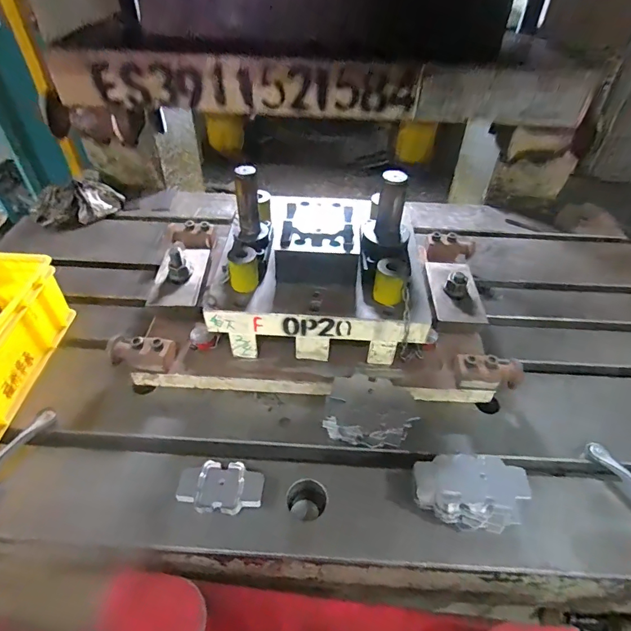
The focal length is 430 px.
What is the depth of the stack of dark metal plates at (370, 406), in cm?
58.3
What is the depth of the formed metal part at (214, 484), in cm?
53.5
